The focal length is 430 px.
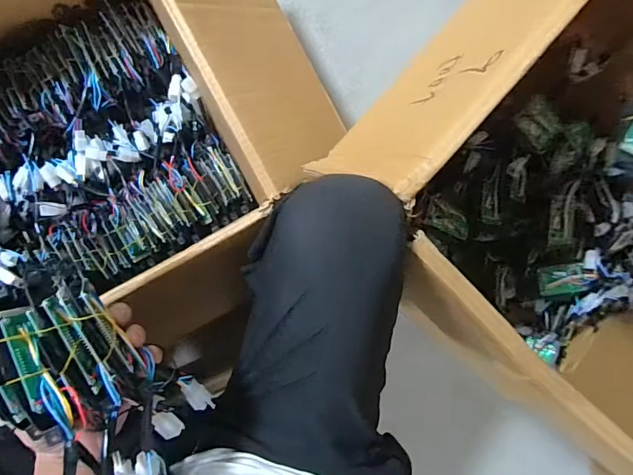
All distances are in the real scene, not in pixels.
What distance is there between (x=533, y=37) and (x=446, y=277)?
21.6cm

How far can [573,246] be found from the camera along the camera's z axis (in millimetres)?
810

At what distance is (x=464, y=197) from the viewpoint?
78.2 cm

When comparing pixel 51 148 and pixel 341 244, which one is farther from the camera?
pixel 51 148

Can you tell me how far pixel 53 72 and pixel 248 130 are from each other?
0.35 m

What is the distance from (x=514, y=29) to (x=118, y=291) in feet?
1.61

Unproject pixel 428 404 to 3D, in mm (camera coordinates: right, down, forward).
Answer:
(232, 353, 929)

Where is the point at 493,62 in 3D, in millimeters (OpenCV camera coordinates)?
(153, -153, 411)

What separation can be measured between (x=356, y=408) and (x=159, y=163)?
18.38 inches

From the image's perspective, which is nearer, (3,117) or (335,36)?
(3,117)

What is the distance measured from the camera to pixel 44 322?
29.4cm

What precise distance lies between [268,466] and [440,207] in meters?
0.50

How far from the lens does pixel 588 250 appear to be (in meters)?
0.81

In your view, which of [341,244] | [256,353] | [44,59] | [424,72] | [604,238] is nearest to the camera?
[341,244]

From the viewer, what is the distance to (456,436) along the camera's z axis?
35.37 inches

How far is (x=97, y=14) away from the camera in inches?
24.81

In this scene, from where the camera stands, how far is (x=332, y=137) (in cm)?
60.3

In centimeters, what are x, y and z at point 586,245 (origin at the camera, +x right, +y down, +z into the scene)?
(46.6, 1.6, 81.8)

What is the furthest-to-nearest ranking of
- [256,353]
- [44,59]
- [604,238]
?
1. [604,238]
2. [44,59]
3. [256,353]

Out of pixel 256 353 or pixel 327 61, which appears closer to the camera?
pixel 256 353

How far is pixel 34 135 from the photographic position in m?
0.65

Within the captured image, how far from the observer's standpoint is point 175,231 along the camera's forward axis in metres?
0.65

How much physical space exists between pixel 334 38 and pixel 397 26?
0.402ft
